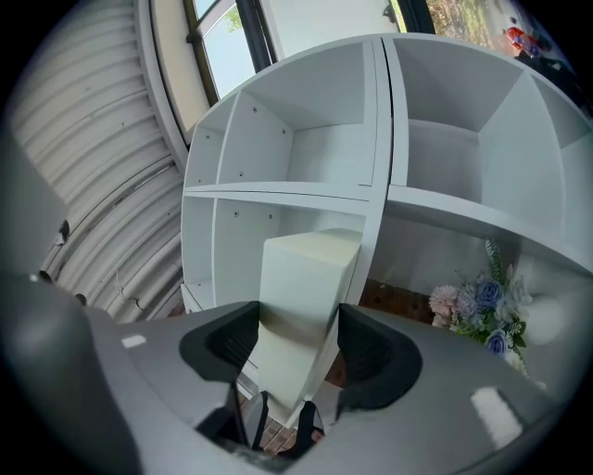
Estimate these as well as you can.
Query: From this vantage point, how far off is the board seen at [302, 282]?
Result: 8.2 cm
Query: In this picture, how far from the camera is the spot at [304, 270]?
Result: 8.1 cm
Query: From where this photo was taken, how far away is the spot at [359, 121]?
Result: 31.3 cm
Query: Which has the larger distance to the camera, the spot at [312, 265] or the spot at [237, 162]?
Result: the spot at [237, 162]
Query: Work out how far the board seen at [302, 282] is from the spot at [359, 121].
Result: 45.3 cm
